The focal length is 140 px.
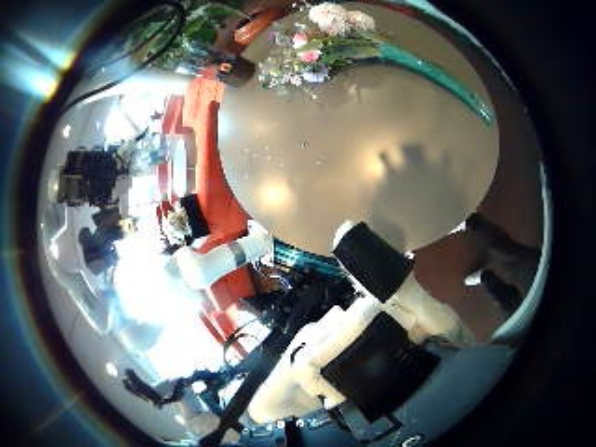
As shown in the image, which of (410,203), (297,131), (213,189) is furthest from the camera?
(213,189)

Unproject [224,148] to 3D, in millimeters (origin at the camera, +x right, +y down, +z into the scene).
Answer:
(-275, -284, 481)

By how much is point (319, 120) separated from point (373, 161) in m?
0.150

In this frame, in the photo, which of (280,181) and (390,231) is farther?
(280,181)

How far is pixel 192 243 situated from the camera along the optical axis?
0.947m

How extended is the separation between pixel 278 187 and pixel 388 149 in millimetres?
275

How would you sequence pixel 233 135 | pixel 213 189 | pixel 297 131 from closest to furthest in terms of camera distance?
pixel 297 131, pixel 233 135, pixel 213 189

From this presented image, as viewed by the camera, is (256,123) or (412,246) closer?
(412,246)

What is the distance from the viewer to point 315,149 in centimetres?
29.5

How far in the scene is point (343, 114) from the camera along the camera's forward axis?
24.0 centimetres

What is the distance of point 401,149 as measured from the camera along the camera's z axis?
0.662 ft

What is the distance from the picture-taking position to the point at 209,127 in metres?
0.765

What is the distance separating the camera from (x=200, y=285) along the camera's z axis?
1.110 feet

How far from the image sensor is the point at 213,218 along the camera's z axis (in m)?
1.038

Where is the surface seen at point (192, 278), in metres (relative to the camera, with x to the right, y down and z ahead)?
(-0.291, 0.168, 0.329)

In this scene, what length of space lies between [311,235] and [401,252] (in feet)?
0.684

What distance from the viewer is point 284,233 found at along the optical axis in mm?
400

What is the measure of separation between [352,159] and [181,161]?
233.0cm

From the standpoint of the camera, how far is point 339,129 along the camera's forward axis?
254 mm

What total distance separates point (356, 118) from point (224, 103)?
539mm

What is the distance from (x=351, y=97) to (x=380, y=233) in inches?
11.51

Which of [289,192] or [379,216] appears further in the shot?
[289,192]

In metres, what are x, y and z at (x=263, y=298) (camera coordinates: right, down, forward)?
(-0.115, 0.296, 0.479)
